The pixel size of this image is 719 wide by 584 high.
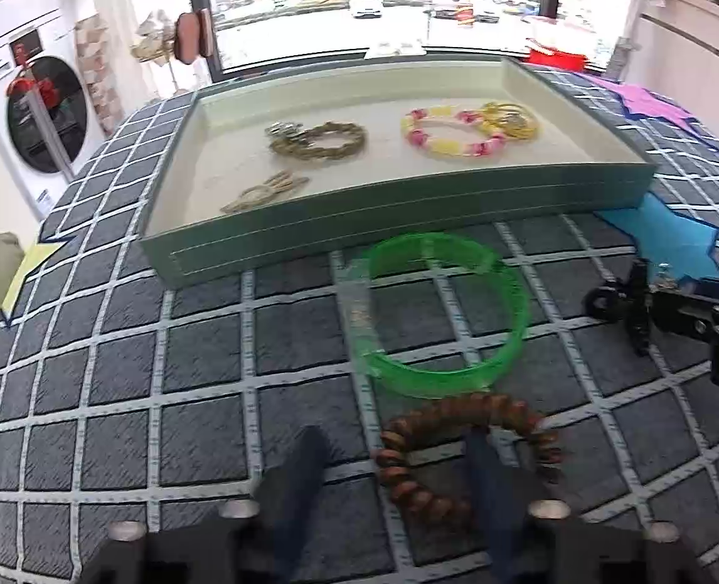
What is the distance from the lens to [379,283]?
0.169 m

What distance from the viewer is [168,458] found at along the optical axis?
122mm

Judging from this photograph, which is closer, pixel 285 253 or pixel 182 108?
pixel 285 253

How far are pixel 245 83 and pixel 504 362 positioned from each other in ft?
0.996

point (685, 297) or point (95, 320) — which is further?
point (95, 320)

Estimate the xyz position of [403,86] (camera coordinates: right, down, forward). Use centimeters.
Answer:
(3.5, -18.4, 30.9)

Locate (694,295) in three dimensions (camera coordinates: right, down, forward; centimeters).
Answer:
(13.3, -0.3, 11.2)

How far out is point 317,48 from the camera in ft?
5.651

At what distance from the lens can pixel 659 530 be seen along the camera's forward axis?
53 mm

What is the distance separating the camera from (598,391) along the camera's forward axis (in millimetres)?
125

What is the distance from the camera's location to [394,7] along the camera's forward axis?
1.567 m

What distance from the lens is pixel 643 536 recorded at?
5.4 centimetres

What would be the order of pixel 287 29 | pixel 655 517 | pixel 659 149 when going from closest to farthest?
pixel 655 517
pixel 659 149
pixel 287 29

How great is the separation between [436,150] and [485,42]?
2.004m

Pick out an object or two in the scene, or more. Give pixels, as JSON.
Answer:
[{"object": "brown spiral bracelet", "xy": [469, 453]}, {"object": "green bangle", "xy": [444, 315]}]

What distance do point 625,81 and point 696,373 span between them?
7.437 ft

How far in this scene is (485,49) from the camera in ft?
5.573

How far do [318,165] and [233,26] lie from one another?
1.968 meters
